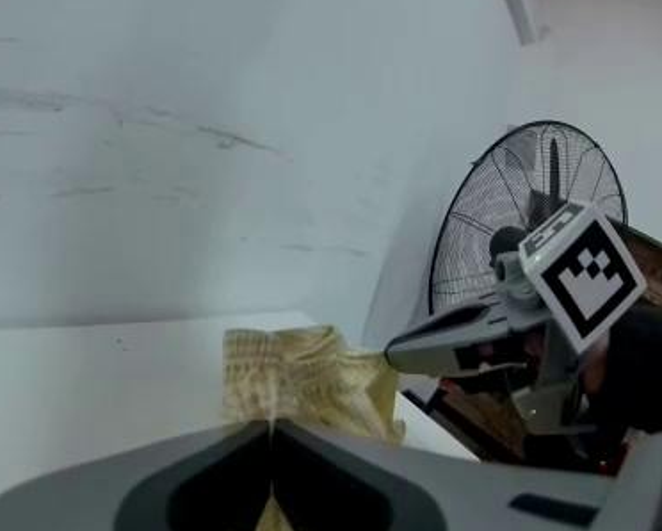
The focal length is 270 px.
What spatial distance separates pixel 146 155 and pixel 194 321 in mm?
265

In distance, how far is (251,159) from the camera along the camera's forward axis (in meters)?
0.394

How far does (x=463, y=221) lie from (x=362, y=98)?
37.8 centimetres

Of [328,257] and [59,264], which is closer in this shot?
[59,264]

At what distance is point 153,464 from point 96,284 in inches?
13.98

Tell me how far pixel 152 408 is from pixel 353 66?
630 mm

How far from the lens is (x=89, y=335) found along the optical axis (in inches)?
10.22

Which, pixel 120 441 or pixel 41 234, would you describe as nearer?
pixel 120 441

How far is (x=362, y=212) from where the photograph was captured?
629mm

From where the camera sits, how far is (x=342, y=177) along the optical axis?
0.546 m

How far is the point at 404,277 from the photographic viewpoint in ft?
2.978

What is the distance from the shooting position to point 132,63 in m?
0.229

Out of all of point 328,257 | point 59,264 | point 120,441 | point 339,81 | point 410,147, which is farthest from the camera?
point 410,147

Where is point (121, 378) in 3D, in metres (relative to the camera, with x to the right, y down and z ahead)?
(-0.236, 0.130, 0.231)

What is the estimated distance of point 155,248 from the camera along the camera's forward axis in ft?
1.079

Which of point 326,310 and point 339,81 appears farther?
point 326,310

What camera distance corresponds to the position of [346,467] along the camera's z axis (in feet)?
0.214

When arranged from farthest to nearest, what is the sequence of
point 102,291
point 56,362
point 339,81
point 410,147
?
1. point 410,147
2. point 339,81
3. point 102,291
4. point 56,362

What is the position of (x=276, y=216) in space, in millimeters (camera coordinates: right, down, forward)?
(-93, -88, 465)

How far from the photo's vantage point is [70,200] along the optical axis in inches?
8.99

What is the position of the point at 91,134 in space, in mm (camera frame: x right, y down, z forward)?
(-271, -168, 225)

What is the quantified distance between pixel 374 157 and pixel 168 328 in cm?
53.9

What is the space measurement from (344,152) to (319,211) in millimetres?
127
